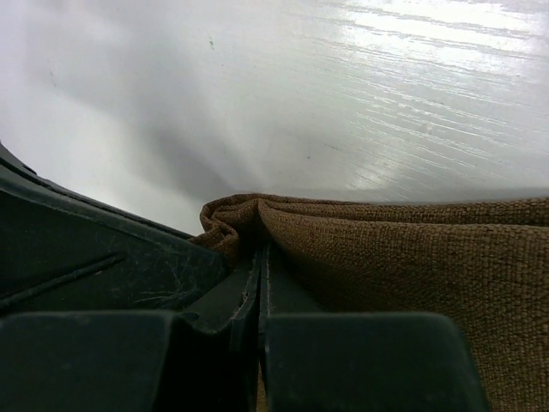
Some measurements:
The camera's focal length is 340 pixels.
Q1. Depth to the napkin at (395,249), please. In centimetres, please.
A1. 10.5 centimetres

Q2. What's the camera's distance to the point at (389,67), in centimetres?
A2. 10.0 centimetres

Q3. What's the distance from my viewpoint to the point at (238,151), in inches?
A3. 5.9 inches

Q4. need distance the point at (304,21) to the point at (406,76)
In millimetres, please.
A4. 40 millimetres

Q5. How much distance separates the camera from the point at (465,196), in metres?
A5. 0.097 metres

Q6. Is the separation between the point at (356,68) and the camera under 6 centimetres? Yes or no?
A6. No

